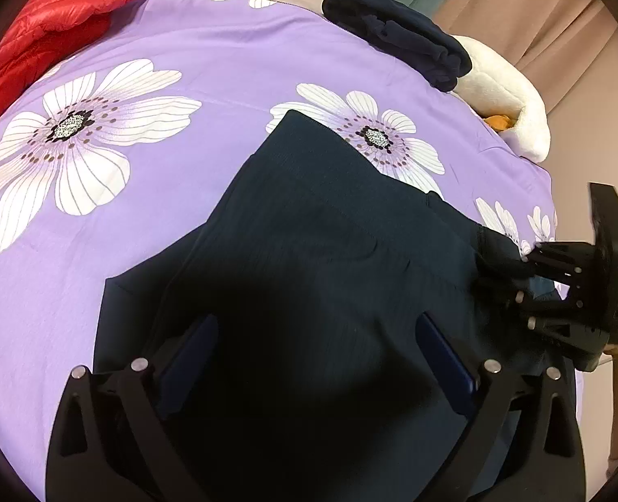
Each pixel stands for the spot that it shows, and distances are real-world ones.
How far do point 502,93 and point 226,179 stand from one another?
2.284ft

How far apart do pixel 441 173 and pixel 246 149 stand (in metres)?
0.266

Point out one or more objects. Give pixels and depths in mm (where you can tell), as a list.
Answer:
- folded navy garment (400, 34)
- purple flowered bedsheet (161, 196): 140 mm
- beige curtain (559, 30)
- large dark navy garment (315, 245): 149 mm
- red puffy jacket (43, 30)
- white plush toy (506, 99): 400 mm

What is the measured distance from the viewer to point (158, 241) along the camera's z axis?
0.128 m

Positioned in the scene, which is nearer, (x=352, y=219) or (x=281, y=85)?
(x=352, y=219)

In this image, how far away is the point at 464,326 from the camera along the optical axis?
17.2 cm

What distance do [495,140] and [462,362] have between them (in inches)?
24.15

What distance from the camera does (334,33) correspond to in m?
0.310

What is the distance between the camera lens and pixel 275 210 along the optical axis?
147 mm

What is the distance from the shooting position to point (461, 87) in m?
0.454

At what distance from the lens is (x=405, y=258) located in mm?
178

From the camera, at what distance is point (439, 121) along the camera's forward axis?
0.391 metres

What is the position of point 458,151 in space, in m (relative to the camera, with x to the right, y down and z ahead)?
(0.279, -0.185, 0.382)

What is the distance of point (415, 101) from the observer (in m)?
0.373

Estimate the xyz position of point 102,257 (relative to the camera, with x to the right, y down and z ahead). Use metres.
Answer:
(-0.119, 0.005, 0.108)

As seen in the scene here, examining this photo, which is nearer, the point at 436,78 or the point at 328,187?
the point at 328,187

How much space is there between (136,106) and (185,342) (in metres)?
0.219

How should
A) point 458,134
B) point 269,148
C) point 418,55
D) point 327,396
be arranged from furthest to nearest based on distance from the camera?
point 458,134
point 418,55
point 269,148
point 327,396
